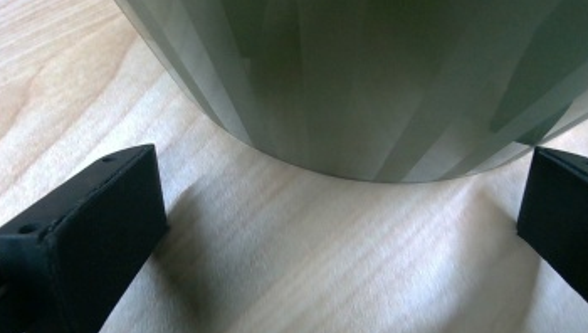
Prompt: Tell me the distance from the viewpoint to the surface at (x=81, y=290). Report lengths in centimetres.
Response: 6.1cm.

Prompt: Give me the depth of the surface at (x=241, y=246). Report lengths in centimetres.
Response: 9.4cm.

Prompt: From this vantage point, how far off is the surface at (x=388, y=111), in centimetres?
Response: 6.1cm.

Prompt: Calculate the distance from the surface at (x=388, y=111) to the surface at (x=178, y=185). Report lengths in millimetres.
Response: 64mm.

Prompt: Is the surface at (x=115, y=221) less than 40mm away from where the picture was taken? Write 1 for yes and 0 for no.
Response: 0

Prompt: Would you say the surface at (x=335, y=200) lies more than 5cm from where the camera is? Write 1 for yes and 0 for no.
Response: 1

